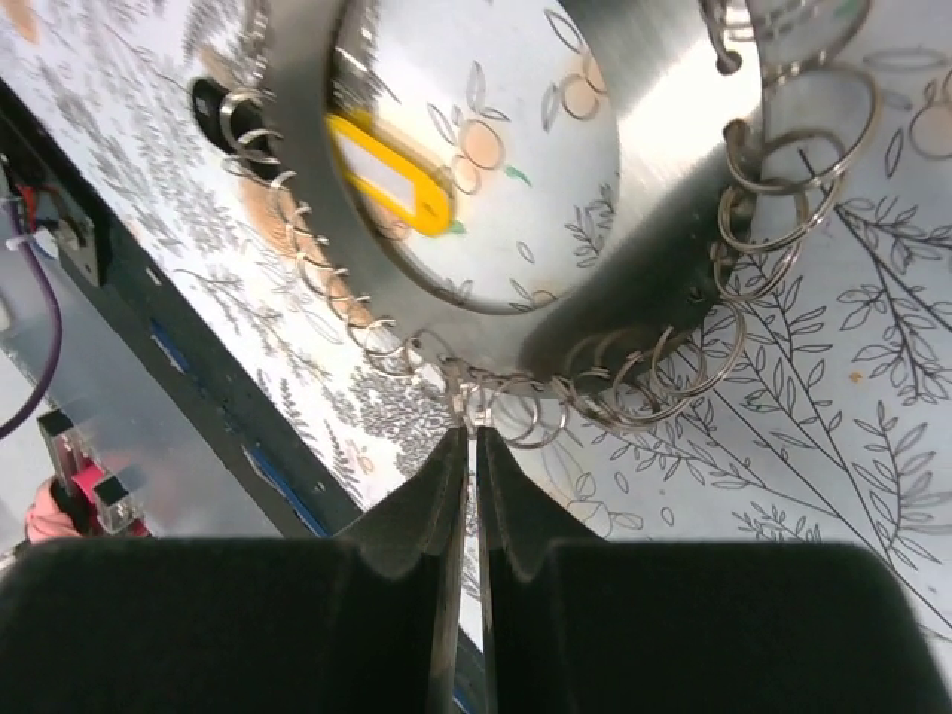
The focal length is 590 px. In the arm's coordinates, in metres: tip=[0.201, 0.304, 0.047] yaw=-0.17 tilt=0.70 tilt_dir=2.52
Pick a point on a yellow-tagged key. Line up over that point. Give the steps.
Yellow-tagged key: at (378, 171)
Going straight down, the gripper lands at: (533, 385)
Error right in the image ≈ -0.056 m
Error up in the image ≈ 0.051 m
Image right, in the arm's axes = (cos(yaw), sin(yaw)) = (cos(-0.17), sin(-0.17)) = (0.986, -0.169)
Image up, in the arm's axes = (-sin(yaw), cos(yaw)) = (0.169, 0.986)
Move = error right · image right + error up · image up = -0.056 · (0.986, -0.169) + 0.051 · (0.169, 0.986) = (-0.047, 0.060) m
Goal = tip + move = (0.201, 0.304) + (-0.047, 0.060) = (0.154, 0.364) m
Length of the move = √((-0.047)² + 0.060²) = 0.076 m
Lined up before the move (within 0.02 m)? 0.076 ≥ 0.02, so no
